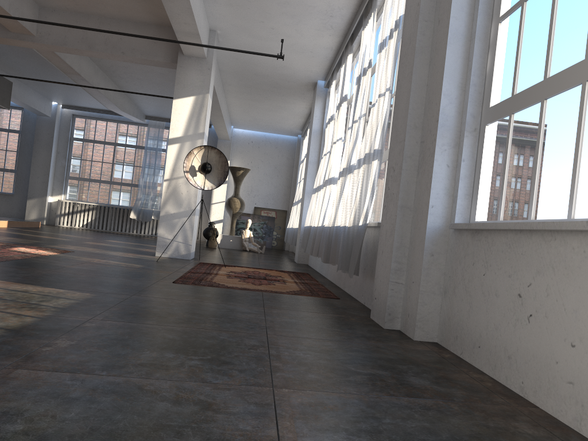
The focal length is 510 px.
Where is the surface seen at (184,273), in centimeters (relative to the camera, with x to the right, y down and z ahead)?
(-165, 53, 641)

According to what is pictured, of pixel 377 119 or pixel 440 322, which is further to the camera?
pixel 377 119

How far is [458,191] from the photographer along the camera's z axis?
142 inches

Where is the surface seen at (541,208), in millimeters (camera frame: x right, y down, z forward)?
(1213, -123, 2735)

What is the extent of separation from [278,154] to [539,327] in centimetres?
1587

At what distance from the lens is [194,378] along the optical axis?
222 centimetres

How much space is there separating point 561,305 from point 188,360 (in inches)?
69.2

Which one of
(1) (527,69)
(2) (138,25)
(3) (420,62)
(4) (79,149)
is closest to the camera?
(1) (527,69)

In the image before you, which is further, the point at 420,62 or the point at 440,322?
the point at 420,62

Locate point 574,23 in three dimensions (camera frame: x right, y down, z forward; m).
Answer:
(1.33, -1.07, 2.62)

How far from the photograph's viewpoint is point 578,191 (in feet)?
7.98

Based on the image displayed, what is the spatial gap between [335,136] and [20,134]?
13134 millimetres

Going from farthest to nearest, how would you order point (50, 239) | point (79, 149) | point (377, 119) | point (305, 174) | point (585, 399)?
point (79, 149) > point (305, 174) > point (50, 239) > point (377, 119) > point (585, 399)

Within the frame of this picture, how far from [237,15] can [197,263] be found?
3977 millimetres

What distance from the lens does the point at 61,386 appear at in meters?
1.93

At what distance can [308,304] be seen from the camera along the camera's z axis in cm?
488

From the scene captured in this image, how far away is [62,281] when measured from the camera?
15.1ft

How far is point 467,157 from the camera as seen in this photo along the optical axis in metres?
3.61

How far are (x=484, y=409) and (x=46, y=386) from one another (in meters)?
1.79

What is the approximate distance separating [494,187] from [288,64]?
761 cm

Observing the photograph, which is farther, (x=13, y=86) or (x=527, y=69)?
(x=13, y=86)

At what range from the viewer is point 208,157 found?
8.38m

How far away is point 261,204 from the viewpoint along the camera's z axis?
17.7 m
